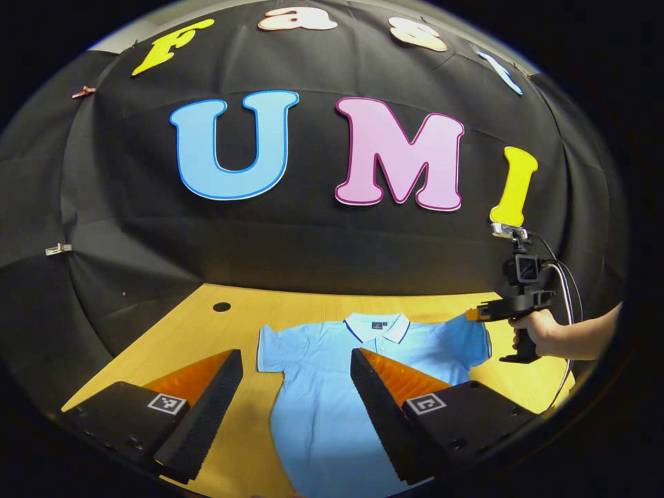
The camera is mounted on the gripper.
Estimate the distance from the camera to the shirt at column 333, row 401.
Its depth is about 278 mm.
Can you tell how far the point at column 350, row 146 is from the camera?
The point at column 350, row 146 sits about 449 mm away.
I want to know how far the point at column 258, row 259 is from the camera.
About 572 mm from the camera.
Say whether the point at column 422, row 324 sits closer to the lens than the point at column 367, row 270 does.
Yes.
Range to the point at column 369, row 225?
About 538 mm.
